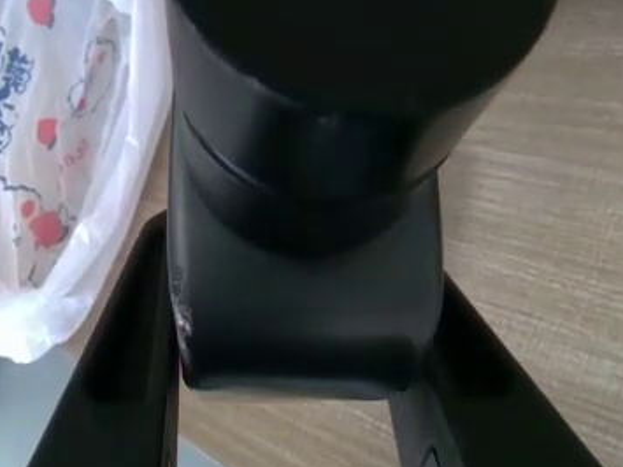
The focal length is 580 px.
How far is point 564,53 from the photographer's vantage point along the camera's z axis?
0.29 m

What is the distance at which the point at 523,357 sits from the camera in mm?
258

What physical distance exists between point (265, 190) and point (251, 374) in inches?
1.25

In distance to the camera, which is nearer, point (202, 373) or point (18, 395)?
point (202, 373)

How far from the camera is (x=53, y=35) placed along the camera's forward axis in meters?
0.49

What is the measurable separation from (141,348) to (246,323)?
0.02 m

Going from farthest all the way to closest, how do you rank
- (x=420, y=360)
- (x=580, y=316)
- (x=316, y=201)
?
(x=580, y=316)
(x=420, y=360)
(x=316, y=201)

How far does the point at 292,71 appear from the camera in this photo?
4.9cm

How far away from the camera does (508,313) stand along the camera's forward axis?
26.7cm

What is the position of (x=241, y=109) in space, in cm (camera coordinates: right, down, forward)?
(-0.6, -1.1, 5.2)

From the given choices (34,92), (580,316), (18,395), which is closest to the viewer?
(580,316)

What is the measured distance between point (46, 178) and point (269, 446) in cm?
33.5

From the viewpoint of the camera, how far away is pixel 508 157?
0.947 feet

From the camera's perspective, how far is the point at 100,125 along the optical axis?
478 millimetres

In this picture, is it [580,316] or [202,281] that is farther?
[580,316]

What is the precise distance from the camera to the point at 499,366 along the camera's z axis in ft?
0.31

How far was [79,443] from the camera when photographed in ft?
0.24

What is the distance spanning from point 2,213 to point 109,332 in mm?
471

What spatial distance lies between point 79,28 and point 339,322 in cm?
49.9

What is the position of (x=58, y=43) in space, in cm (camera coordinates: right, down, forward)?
(-22.5, -17.1, 49.0)

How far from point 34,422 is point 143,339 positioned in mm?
1785

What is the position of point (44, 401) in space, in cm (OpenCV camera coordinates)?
(-79.1, 50.0, 159.6)

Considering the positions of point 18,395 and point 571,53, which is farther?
point 18,395
